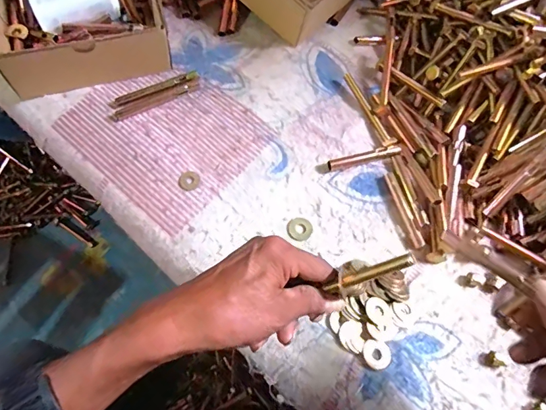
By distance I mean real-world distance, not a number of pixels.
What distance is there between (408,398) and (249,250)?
19.7cm

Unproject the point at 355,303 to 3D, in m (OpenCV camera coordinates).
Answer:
(0.075, 0.089, 0.397)

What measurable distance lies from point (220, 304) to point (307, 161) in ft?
0.768

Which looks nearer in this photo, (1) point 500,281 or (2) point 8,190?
(1) point 500,281

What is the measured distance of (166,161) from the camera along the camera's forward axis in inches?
17.31

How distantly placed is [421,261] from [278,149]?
0.189 metres

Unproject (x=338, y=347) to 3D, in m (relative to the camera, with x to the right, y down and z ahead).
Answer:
(0.056, 0.124, 0.383)

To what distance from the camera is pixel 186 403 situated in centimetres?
72.5

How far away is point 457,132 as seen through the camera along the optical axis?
466mm

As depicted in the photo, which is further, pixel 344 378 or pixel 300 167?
pixel 300 167

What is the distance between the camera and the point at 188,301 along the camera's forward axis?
278 mm

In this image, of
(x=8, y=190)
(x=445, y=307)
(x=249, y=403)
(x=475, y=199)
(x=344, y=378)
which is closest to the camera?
(x=344, y=378)

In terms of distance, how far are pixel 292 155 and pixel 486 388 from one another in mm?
280

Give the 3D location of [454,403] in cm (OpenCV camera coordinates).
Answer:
(15.1, 16.5, 37.5)

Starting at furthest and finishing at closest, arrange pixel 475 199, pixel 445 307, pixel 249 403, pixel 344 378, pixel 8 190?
1. pixel 8 190
2. pixel 249 403
3. pixel 475 199
4. pixel 445 307
5. pixel 344 378

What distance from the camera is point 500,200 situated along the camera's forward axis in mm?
435

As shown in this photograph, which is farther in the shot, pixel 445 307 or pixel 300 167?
pixel 300 167

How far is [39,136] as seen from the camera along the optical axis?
45.6 cm

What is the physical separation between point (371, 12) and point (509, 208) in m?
0.305

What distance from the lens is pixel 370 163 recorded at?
0.473 m

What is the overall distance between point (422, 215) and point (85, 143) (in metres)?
0.371

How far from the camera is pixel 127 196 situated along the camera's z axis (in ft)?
1.398

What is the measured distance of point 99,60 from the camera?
1.468 feet
